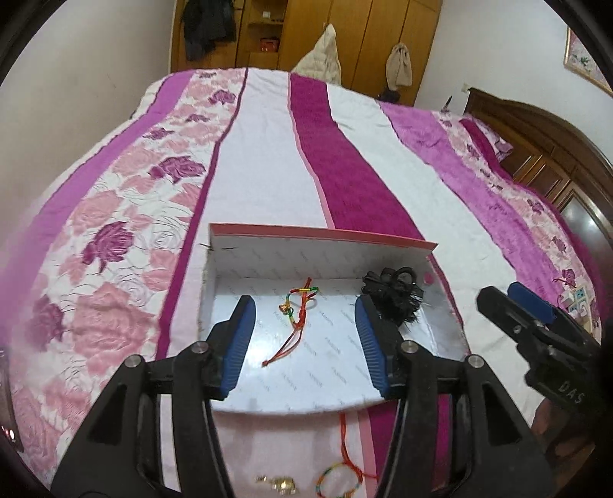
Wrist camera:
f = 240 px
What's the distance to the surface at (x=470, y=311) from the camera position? ~11.5 inches
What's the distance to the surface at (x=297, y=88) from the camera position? ~34.8 inches
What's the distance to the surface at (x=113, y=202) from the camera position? ~12.1 inches
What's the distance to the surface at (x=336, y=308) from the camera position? ~10.6 inches
